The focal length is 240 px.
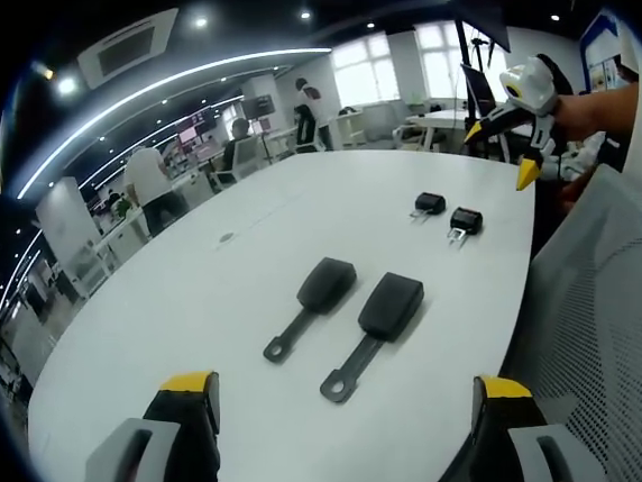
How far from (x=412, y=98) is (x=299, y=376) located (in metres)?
4.95

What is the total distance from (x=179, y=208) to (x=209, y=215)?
1628 millimetres

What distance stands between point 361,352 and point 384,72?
5.23 meters

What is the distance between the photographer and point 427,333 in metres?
0.22

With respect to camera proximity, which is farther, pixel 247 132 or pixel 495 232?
pixel 247 132

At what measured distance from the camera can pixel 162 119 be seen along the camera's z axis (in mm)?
4539

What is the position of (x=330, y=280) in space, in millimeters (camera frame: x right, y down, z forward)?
(12, 49, 296)

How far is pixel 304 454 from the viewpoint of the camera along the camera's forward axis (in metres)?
0.15

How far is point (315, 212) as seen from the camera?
538mm

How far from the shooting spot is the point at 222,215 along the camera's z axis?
28.73 inches

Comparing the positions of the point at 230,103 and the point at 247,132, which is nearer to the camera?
the point at 247,132

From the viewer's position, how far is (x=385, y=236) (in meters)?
0.39

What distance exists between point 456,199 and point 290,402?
18.58 inches

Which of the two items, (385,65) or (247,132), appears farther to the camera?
(385,65)

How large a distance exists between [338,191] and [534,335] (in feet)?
1.76

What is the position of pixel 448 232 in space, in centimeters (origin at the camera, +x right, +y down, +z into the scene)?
(21.1, -1.8, 35.6)

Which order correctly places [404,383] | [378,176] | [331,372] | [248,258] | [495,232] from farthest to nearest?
[378,176] > [248,258] > [495,232] > [331,372] > [404,383]

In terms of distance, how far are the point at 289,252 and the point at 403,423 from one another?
0.33 metres

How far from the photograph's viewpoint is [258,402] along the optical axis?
203mm

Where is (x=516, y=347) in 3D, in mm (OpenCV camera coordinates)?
(217, 115, 178)

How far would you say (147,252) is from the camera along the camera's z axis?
0.71 meters

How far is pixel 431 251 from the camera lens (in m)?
0.33

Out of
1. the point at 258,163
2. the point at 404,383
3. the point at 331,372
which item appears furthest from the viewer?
the point at 258,163
